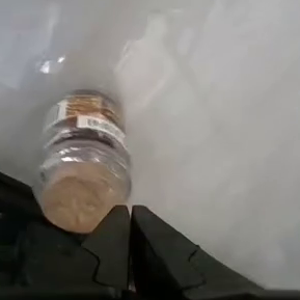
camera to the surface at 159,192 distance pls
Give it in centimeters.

20.5 centimeters.

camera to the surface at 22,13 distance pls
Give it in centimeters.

13.6 centimeters.

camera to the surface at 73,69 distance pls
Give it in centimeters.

15.3 centimeters.

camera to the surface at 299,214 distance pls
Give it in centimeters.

23.2 centimeters.

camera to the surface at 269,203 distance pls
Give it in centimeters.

22.3 centimeters.

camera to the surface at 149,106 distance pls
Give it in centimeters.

17.0 centimeters.

